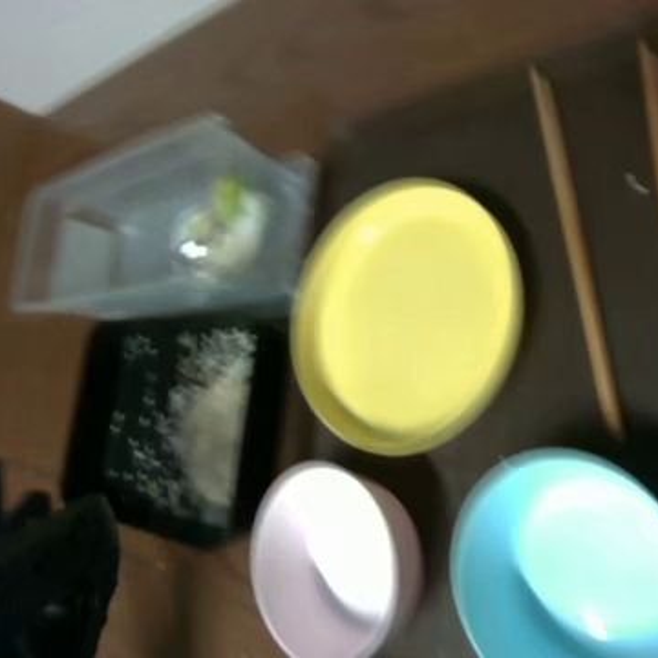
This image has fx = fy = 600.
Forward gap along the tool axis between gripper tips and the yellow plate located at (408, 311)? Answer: About 314 mm.
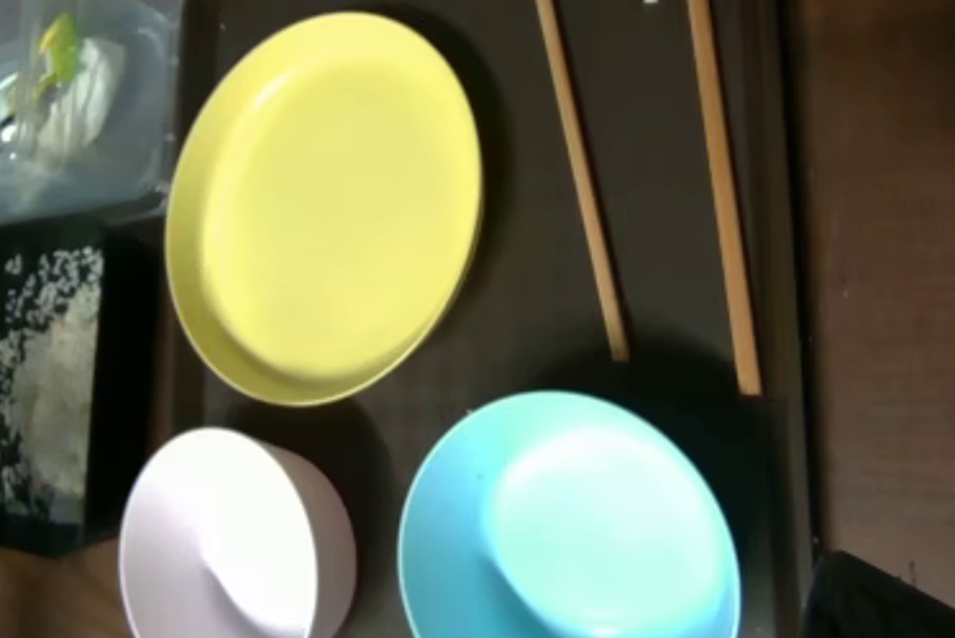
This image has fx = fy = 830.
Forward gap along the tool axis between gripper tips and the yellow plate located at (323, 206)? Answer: About 320 mm.
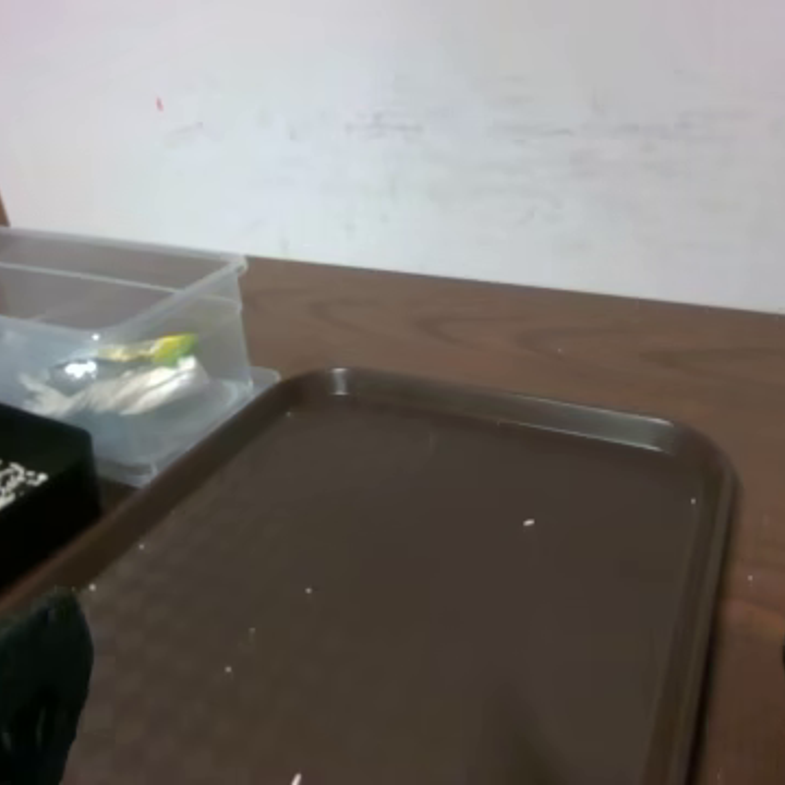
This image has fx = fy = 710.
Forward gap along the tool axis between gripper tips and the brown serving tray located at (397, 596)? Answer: About 188 mm.
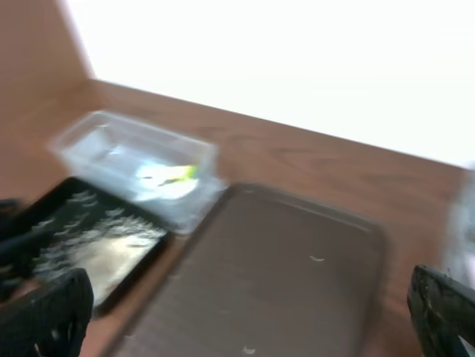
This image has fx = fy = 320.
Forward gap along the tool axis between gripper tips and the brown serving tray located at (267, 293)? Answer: About 283 mm.
